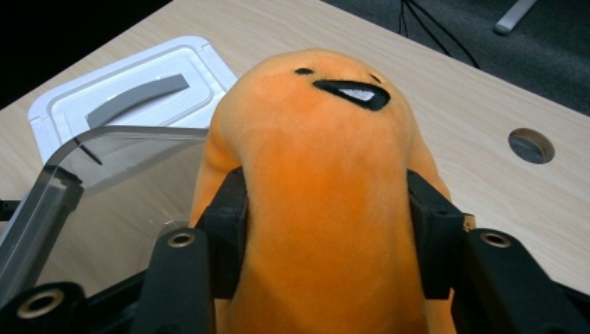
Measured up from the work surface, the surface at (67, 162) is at 122mm.
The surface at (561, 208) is 0mm above the work surface.
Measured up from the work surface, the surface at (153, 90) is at 18mm.
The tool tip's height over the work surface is 189mm.
